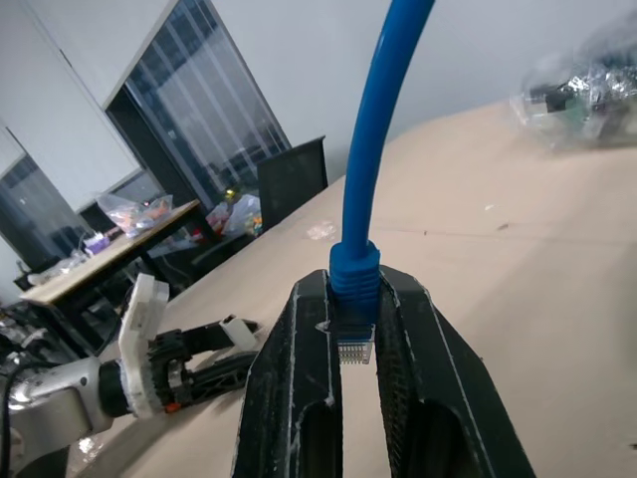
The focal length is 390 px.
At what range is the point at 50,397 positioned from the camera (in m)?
0.286

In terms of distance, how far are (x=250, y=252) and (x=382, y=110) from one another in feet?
1.960

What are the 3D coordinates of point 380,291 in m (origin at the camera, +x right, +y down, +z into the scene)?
(0.015, 0.011, 0.085)

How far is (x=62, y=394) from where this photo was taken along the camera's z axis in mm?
290

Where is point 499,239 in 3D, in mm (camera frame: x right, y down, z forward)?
(149, 0, 314)

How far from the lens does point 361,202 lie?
0.074 m

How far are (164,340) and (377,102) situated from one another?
31.1 centimetres

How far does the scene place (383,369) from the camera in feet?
0.242

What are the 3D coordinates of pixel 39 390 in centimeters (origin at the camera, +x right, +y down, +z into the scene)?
(-20.4, 11.3, 29.0)

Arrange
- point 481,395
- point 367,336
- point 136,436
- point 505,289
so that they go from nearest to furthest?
point 481,395 < point 367,336 < point 505,289 < point 136,436

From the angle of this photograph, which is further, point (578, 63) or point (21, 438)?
point (578, 63)

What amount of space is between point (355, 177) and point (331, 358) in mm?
32

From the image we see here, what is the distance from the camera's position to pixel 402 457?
64 mm

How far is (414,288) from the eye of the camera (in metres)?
0.079

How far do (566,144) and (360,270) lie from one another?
411mm

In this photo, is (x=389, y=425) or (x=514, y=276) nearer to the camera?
(x=389, y=425)

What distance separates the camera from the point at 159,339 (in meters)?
0.326

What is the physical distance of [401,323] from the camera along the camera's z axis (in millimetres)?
70

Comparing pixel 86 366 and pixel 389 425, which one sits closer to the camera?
pixel 389 425

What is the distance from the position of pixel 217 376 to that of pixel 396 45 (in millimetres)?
305

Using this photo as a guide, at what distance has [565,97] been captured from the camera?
361 mm

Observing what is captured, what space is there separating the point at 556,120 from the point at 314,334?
41.3 centimetres

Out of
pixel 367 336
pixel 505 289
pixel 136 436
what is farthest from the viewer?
pixel 136 436
